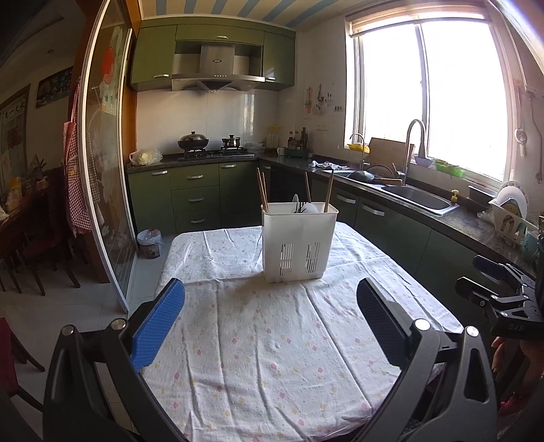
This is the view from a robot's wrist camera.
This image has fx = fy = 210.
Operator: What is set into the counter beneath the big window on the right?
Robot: A metal sink
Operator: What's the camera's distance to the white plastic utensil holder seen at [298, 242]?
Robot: That's 39.5 centimeters.
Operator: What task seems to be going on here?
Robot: Unclear; perhaps handling utensils in a holder
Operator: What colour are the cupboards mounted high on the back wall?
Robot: Green
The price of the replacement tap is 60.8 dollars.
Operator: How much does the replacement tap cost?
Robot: 60.8 dollars
